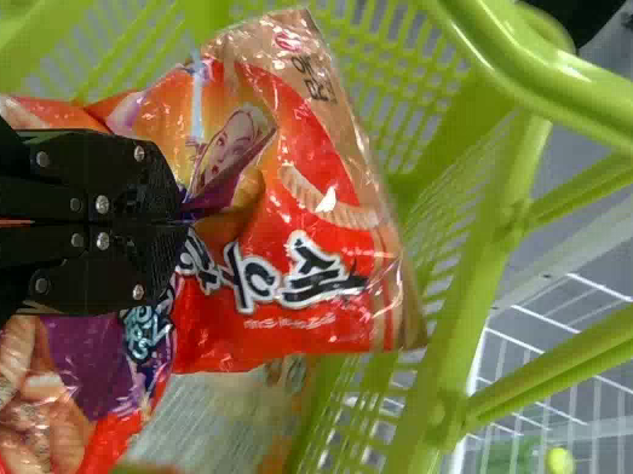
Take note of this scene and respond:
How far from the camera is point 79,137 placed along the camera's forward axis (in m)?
0.122

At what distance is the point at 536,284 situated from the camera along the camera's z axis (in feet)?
1.173

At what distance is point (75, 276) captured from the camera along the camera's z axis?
12.5cm

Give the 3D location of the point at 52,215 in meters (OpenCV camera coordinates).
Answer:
(-0.062, -0.005, 0.115)

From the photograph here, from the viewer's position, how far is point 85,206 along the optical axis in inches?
4.92

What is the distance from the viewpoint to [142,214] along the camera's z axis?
150mm

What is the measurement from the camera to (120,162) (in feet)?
0.451

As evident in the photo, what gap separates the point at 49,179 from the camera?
0.116m

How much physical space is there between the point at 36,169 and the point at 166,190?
0.166 feet

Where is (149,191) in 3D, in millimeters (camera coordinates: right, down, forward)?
(-52, -14, 151)

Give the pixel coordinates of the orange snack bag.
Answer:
(297, 236)

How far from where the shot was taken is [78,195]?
122mm
